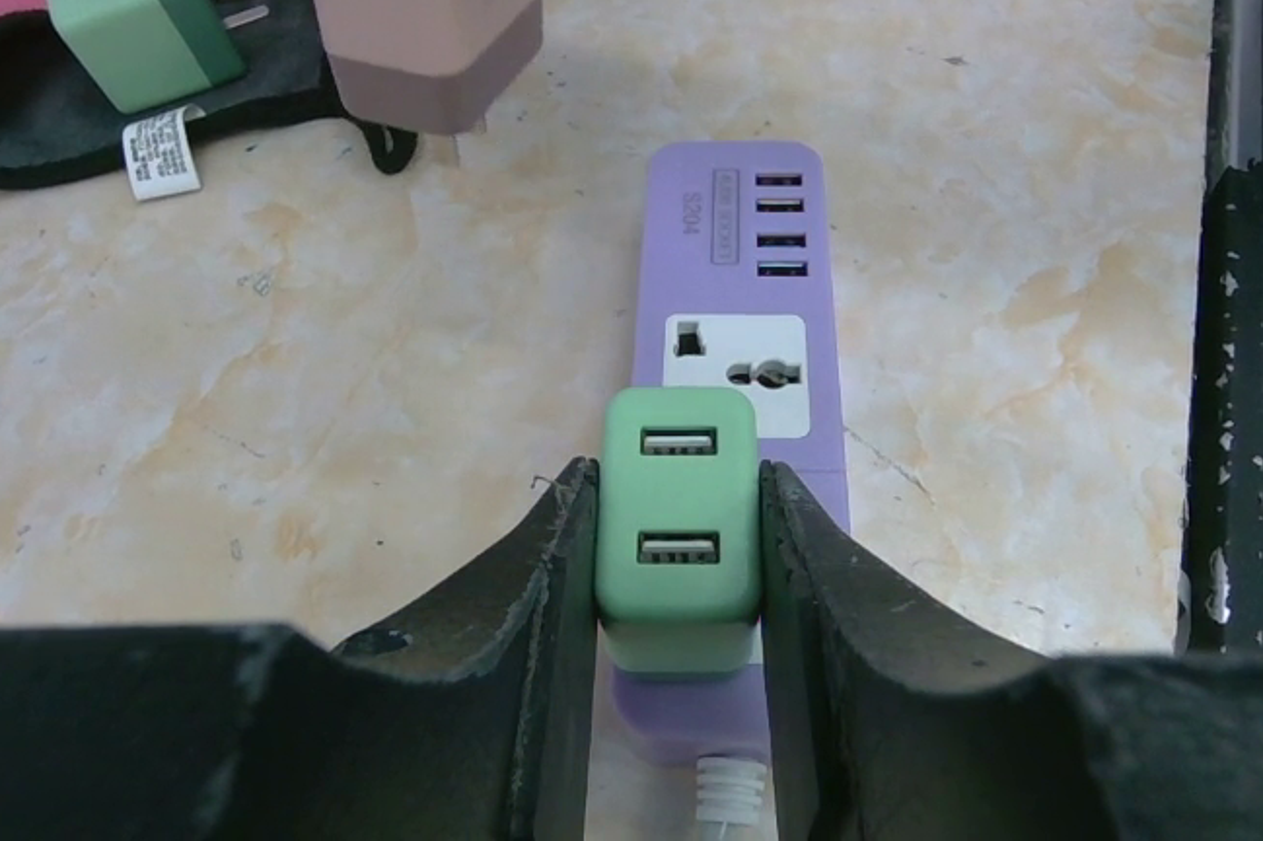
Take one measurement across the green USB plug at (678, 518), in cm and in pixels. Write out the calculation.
Real size ≈ 4.7 cm
Opposite edges: (678, 388), (678, 674)
Apparent size = 674 - 388 = 286 px
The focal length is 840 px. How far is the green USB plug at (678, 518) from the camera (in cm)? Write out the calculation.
Depth = focal length * real size / apparent size = 840 * 4.7 / 286 = 13.8 cm
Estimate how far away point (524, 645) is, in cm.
7.7
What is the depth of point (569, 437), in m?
0.22
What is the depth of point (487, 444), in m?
0.22
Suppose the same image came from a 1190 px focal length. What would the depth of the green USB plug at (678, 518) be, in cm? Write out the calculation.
Depth = focal length * real size / apparent size = 1190 * 4.7 / 286 = 19.6 cm
